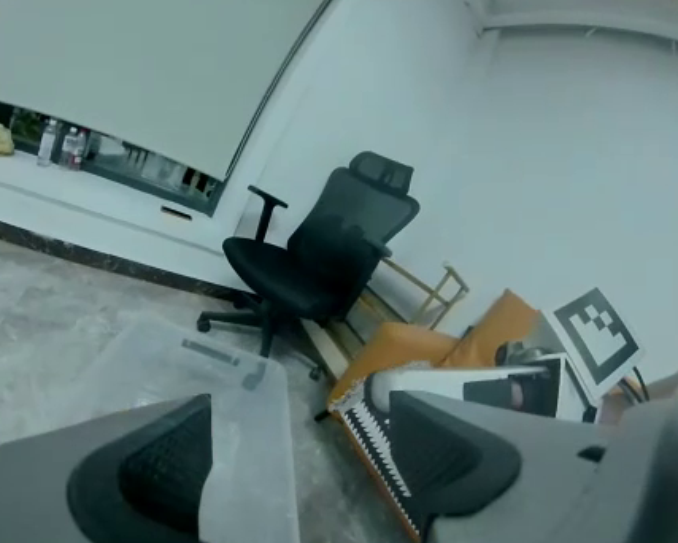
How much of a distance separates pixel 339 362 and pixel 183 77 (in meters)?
1.579

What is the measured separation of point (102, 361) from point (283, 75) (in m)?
1.394

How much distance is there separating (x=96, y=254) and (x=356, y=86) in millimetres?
1550

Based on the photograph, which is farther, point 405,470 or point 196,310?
point 196,310

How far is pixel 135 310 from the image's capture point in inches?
30.82

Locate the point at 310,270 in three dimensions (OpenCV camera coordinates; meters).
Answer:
(-0.132, -0.004, 1.118)

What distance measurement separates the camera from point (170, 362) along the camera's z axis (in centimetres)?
54.2

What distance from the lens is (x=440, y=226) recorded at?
1.388 m

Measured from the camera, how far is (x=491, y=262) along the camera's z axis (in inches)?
45.02

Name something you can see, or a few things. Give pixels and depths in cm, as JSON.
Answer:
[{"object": "bin", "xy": [202, 364], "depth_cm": 58.1}]

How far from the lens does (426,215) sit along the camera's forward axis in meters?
1.472

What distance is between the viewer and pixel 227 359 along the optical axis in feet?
1.927

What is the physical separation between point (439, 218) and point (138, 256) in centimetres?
164.4

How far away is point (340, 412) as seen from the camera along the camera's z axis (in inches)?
27.33

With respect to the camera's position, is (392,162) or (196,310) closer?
(196,310)

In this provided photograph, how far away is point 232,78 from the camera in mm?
927

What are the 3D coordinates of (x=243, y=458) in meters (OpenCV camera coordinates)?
(-0.228, 0.481, 0.484)

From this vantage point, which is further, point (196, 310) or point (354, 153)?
point (354, 153)
